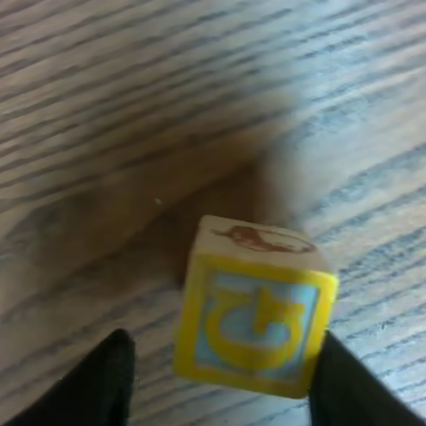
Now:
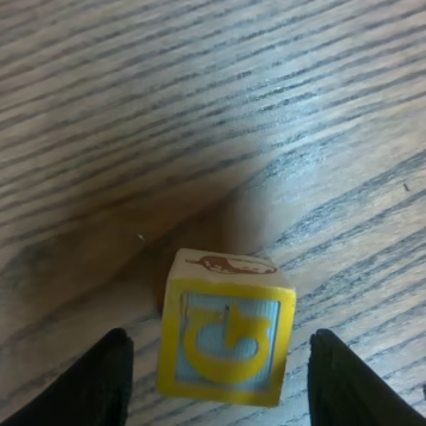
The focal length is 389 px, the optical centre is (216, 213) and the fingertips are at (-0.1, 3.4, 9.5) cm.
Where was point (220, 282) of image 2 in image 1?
[251, 261]
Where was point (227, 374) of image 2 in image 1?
[252, 359]
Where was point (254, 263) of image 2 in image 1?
[288, 237]
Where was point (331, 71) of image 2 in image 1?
[387, 9]
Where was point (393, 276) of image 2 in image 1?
out of view
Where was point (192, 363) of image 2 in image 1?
[214, 345]
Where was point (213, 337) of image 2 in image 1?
[239, 320]
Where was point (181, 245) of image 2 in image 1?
[205, 211]
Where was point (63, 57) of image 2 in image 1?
out of view
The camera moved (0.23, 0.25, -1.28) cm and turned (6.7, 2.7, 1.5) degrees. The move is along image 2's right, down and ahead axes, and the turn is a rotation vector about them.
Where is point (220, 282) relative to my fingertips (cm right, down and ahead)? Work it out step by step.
Match in image 1: (251, 261)
Lens distortion: small
Corrected for the turn = (251, 261) rotated by (-6.7, -2.7, -1.5) degrees = (235, 307)
Parallax in y = 307 - 282 = 25 px
Pixels from centre = 307 - 213 = 94 px
Depth = (focal length * move down - pixels from centre * move ahead) / parallax = (389 * 0.25 - 94 * (-1.28)) / 25 = (97.25 - (-120.32)) / 25 = 217.57 / 25 = 8.7 cm
Right of the camera = (x - centre x) * depth / focal length = (220 - 216) * 8.7 / 389 = 0.1 cm
Down from the camera = (y - centre y) * depth / focal length = (282 - 213) * 8.7 / 389 = 1.5 cm
Offset = (right, down, depth) - fingertips = (0.1, 1.5, 8.7) - (-0.1, 3.4, 9.5) = (0.2, -1.9, -0.8) cm
Is that point where the fingertips would close? no
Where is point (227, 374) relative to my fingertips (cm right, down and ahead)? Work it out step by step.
Match in image 1: (252, 359)
Lens distortion: small
Corrected for the turn = (252, 359) rotated by (-6.7, -2.7, -1.5) degrees = (240, 412)
Parallax in y = 412 - 374 = 38 px
Pixels from centre = 412 - 213 = 199 px
Depth = (focal length * move down - pixels from centre * move ahead) / parallax = (389 * 0.25 - 199 * (-1.28)) / 38 = (97.25 - (-254.72)) / 38 = 351.97 / 38 = 9.3 cm
Right of the camera = (x - centre x) * depth / focal length = (227 - 216) * 9.3 / 389 = 0.3 cm
Down from the camera = (y - centre y) * depth / focal length = (374 - 213) * 9.3 / 389 = 3.8 cm
Offset = (right, down, depth) - fingertips = (0.3, 3.8, 9.3) - (-0.1, 3.4, 9.5) = (0.4, 0.4, -0.2) cm
Is that point where the fingertips would close? yes
